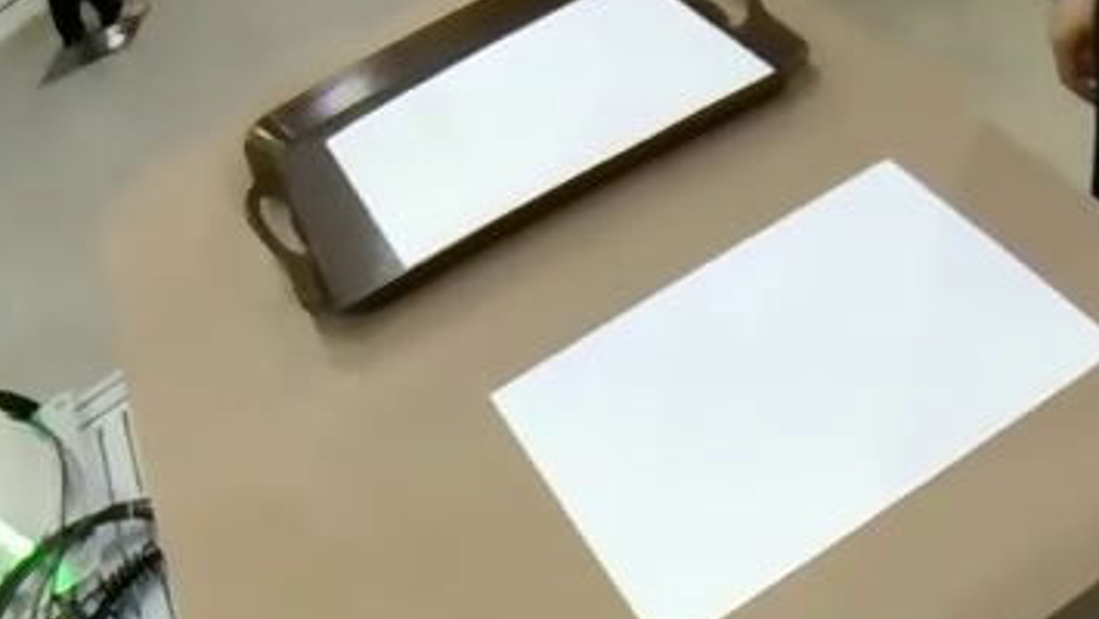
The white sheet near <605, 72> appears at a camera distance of 0.807 metres.
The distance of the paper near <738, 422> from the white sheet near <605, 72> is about 0.354 metres.
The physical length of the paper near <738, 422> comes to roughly 0.293 metres.
